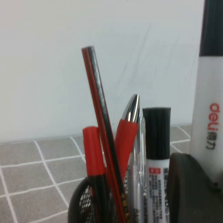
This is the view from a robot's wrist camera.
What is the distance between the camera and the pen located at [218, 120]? Around 10.2 cm.
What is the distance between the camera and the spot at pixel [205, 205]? Around 7.4 cm.
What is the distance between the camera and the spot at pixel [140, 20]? Around 35.0 cm.
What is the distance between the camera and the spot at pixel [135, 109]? Around 15.2 cm.
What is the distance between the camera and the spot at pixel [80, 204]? Around 15.1 cm.
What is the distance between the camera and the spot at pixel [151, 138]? Around 15.2 cm.
